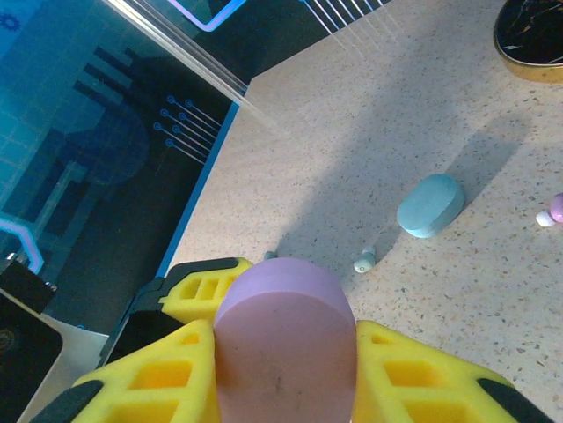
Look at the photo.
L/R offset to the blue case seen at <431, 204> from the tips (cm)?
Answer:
12.5 cm to the right
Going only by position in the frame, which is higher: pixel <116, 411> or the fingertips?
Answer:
the fingertips
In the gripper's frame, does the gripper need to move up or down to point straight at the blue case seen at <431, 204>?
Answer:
down
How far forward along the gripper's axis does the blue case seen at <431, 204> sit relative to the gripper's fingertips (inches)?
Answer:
7.9 in
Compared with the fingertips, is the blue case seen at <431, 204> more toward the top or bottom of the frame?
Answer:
top
